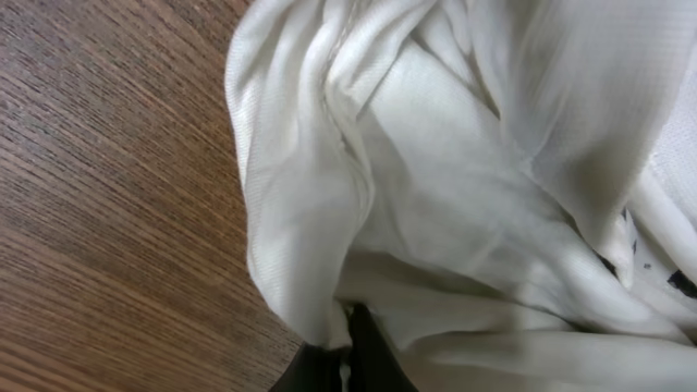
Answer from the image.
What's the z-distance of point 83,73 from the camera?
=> About 7.3 centimeters.
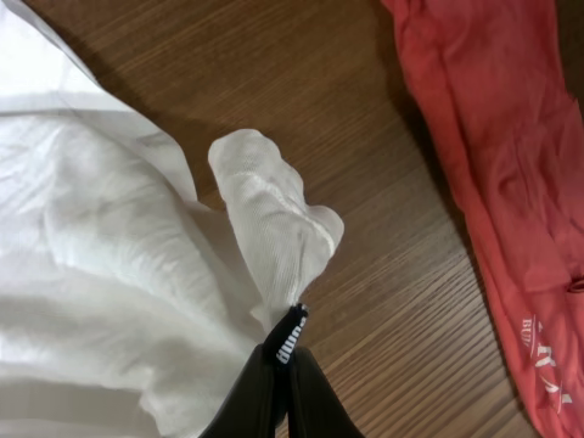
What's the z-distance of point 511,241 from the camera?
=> About 30.1 centimeters.
